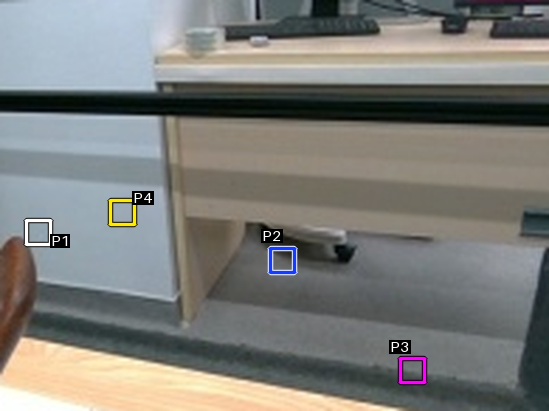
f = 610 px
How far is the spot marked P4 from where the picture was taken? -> Approx. 1.58 metres
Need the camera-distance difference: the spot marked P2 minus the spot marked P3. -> Approx. 0.50 metres
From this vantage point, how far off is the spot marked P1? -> Approx. 1.66 metres
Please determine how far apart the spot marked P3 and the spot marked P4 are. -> Approx. 0.82 metres
